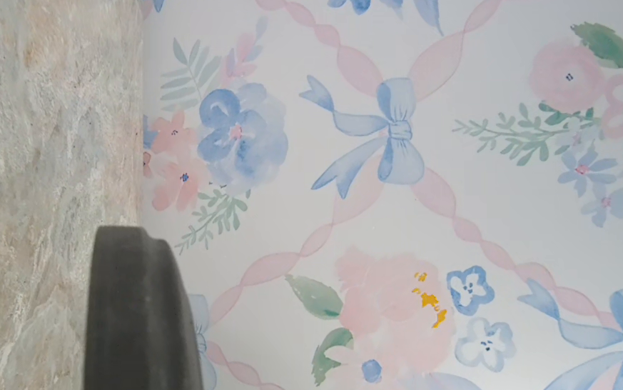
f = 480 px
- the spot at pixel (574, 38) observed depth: 82.7 centimetres
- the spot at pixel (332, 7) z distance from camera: 78.6 centimetres
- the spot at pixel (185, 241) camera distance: 70.1 centimetres
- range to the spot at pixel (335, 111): 76.6 centimetres
